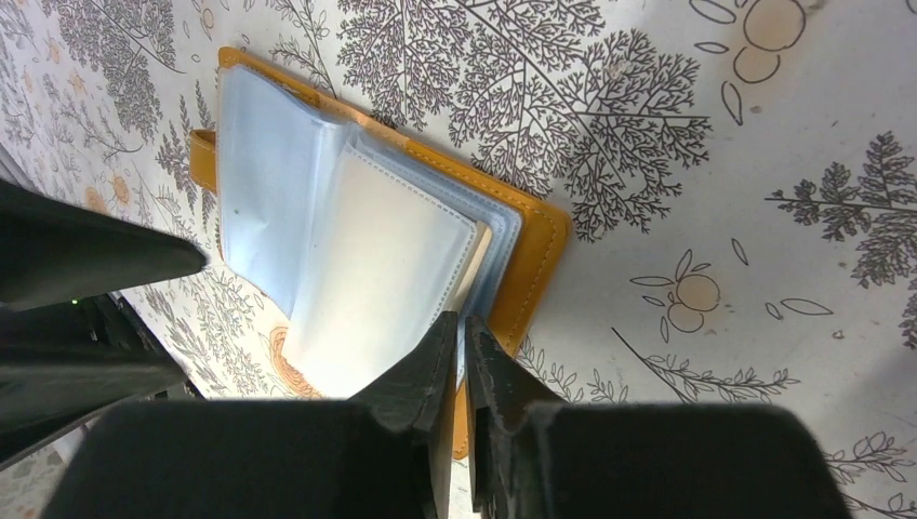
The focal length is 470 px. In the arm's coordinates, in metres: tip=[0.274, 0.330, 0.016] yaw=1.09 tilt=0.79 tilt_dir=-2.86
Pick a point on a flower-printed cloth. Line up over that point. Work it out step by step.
Flower-printed cloth: at (702, 119)
Going straight down, the gripper lands at: (460, 322)
Gap right in the image ≈ 0.061 m
Gap up in the image ≈ 0.062 m
Image right, in the arm's axes = (cos(yaw), sin(yaw)) = (cos(1.09), sin(1.09)) = (0.462, 0.887)
Image up, in the arm's axes = (-sin(yaw), cos(yaw)) = (-0.887, 0.462)
Move = gap right · image right + gap up · image up = 0.061 · (0.462, 0.887) + 0.062 · (-0.887, 0.462) = (-0.027, 0.083) m
New position = tip + move = (0.274, 0.330) + (-0.027, 0.083) = (0.247, 0.413) m
Distance to move = √((-0.027)² + 0.083²) = 0.087 m
Lined up before the move (within 0.02 m)? 0.087 ≥ 0.02, so no
